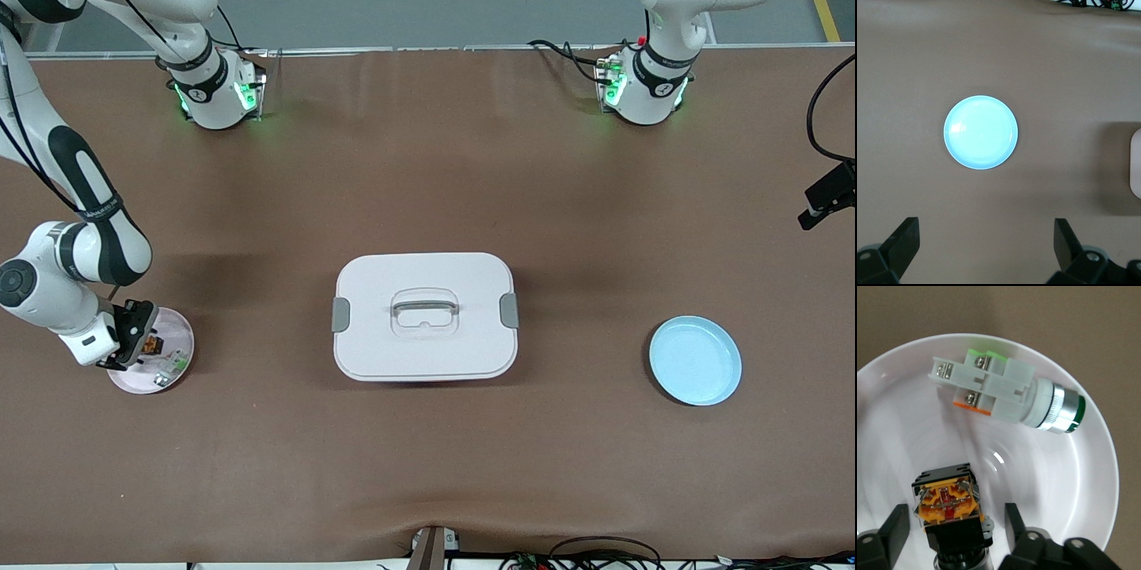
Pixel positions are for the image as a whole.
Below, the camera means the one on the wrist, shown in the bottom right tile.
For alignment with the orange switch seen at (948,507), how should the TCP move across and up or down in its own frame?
Left by 2 millimeters, up by 21 millimeters.
